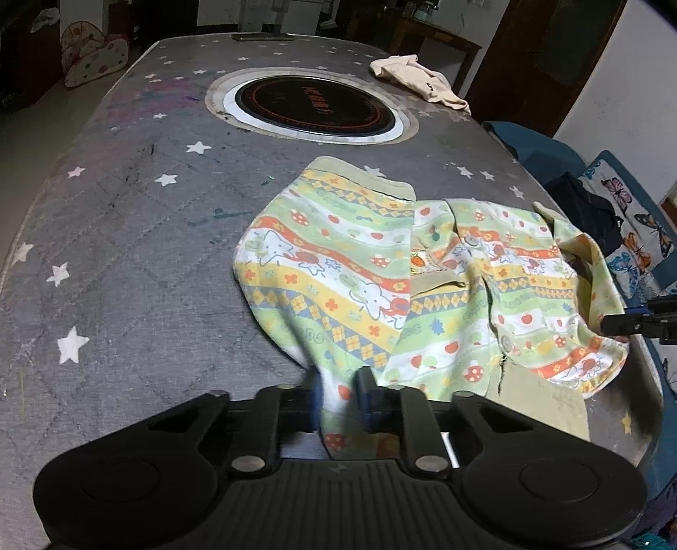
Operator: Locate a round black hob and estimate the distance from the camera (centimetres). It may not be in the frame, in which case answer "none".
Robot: column 305, row 110, 36.8 centimetres
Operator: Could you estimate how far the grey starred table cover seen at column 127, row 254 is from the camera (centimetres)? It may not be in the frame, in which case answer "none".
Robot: About 18.6 centimetres.
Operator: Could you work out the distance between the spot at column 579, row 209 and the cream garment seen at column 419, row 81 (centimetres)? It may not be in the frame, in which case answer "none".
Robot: About 87.3 centimetres.
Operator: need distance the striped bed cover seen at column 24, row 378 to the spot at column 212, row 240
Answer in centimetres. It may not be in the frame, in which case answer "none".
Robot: none
